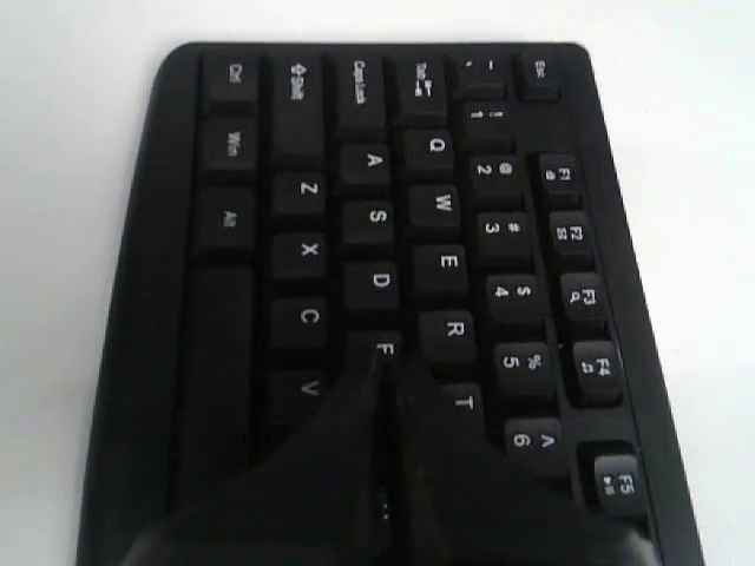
The Euclidean distance from the gripper fingertips to the keyboard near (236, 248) is 6.3 cm.
